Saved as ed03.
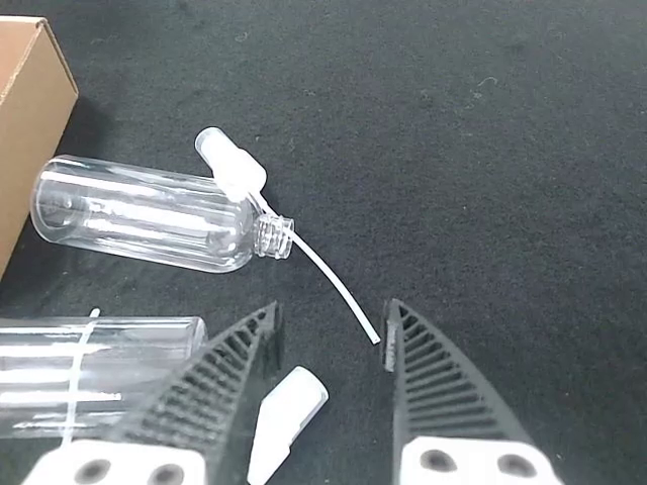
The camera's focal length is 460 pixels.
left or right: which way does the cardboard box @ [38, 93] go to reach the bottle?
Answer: right
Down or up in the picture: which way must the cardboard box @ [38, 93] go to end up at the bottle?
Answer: down
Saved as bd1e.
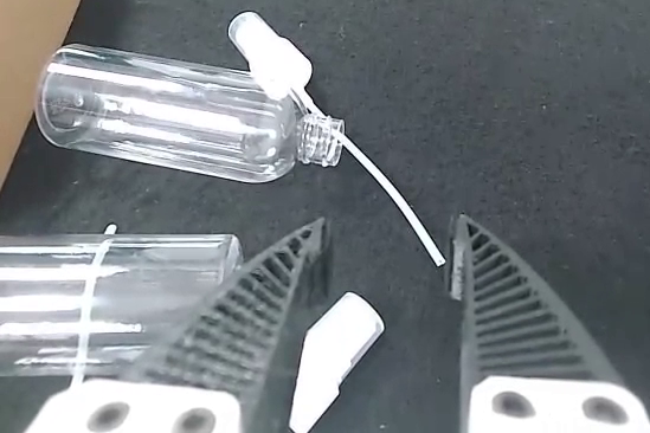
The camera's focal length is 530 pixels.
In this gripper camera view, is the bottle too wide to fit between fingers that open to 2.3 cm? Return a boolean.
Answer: true
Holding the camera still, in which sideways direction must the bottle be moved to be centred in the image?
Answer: right
